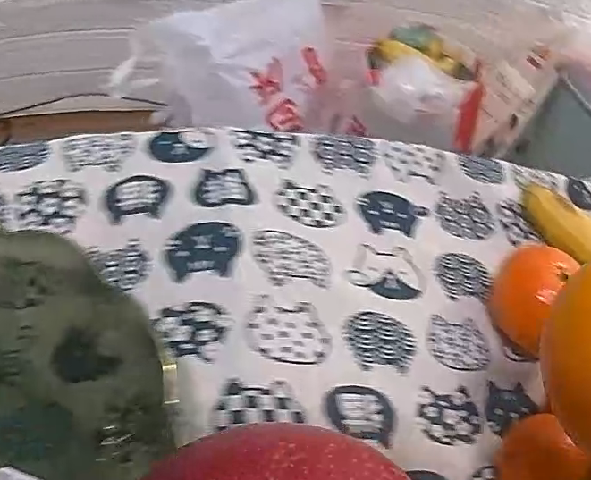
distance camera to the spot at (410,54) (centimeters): 71.0
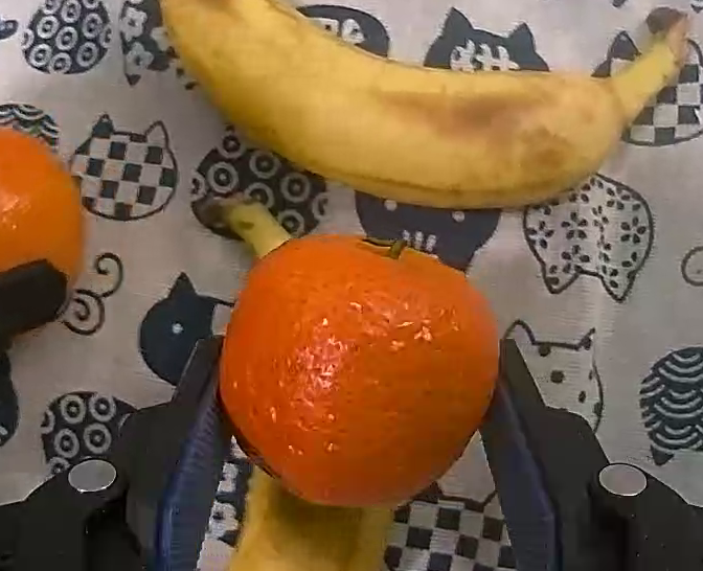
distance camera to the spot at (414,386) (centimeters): 9.2
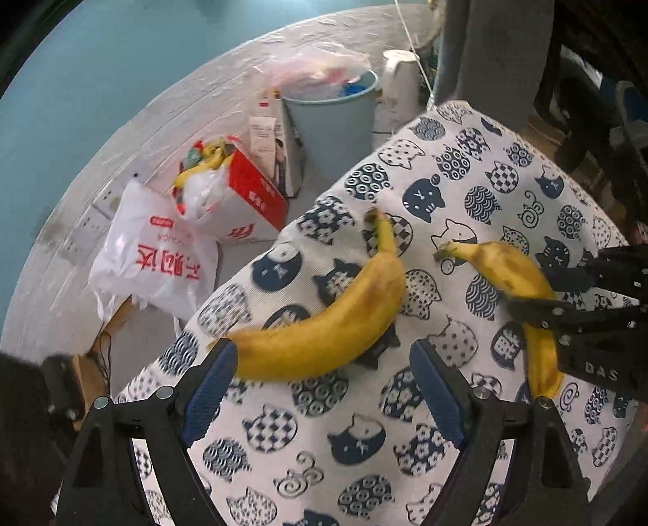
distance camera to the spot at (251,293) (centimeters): 17.1
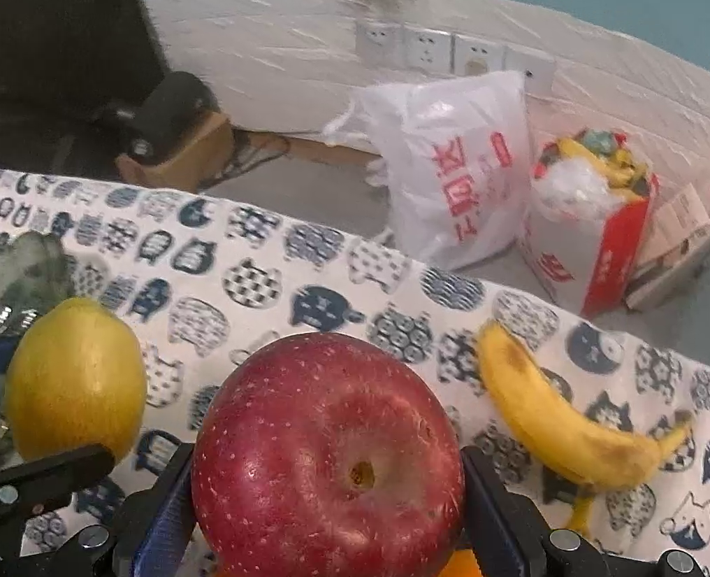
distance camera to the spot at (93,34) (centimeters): 65.8
